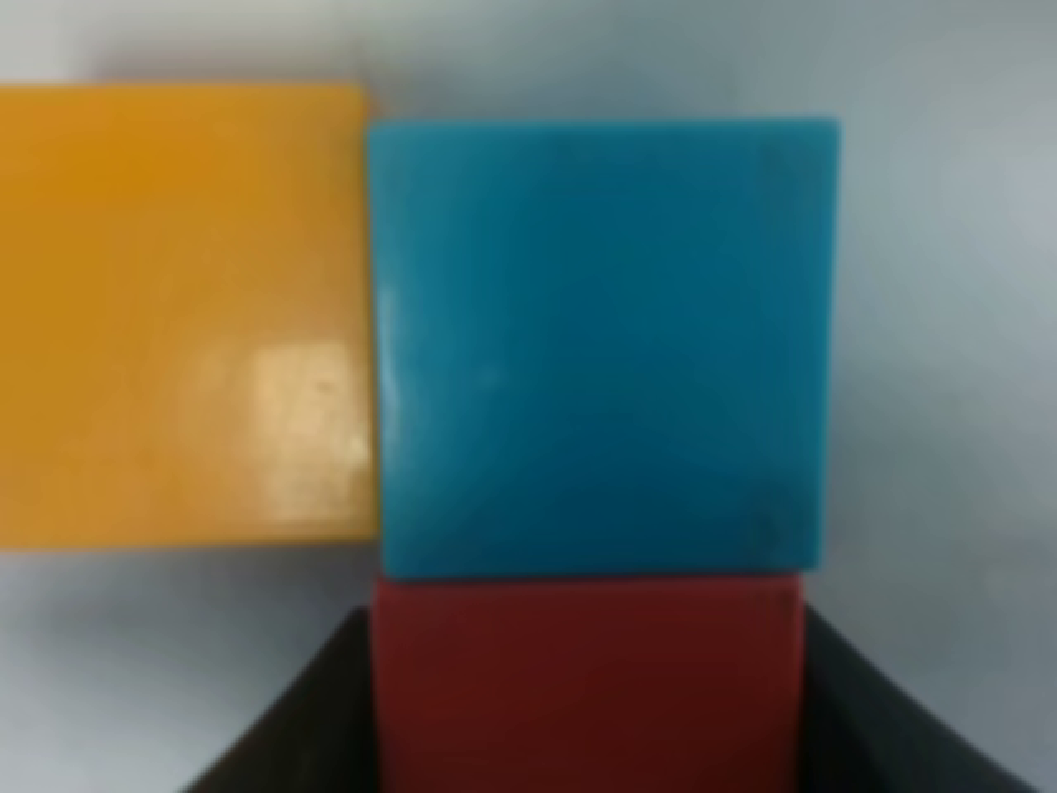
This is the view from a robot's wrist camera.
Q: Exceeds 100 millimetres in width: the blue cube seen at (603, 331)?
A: No.
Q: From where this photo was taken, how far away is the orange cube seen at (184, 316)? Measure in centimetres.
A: 10.1 centimetres.
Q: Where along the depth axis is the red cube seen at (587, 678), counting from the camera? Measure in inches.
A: 4.0 inches.
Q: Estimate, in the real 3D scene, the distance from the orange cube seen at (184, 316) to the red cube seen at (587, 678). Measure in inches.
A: 2.1 inches.
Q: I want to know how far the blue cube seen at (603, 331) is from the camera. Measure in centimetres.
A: 9.7 centimetres.
